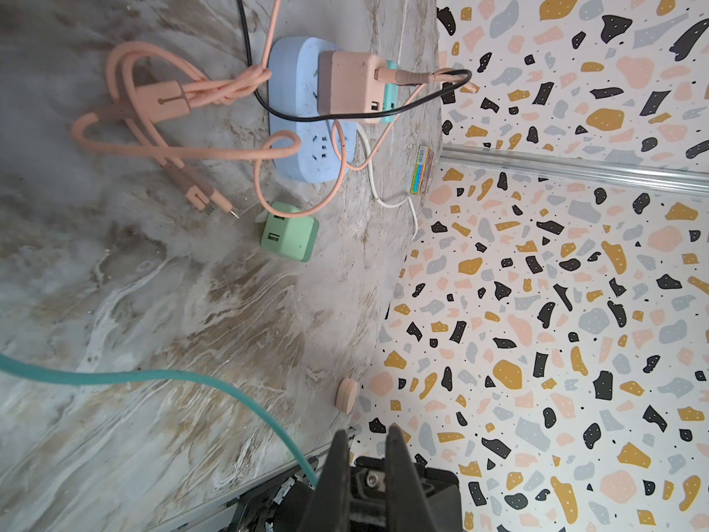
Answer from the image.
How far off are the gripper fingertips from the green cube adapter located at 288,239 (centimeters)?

Approx. 18.6 centimeters.

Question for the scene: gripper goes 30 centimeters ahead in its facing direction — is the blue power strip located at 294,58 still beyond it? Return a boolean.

False

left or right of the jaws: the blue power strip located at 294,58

Left.

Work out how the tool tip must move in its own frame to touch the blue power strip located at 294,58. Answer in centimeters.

4.7 centimeters to the left, then 12.2 centimeters up, then 19.0 centimeters forward.

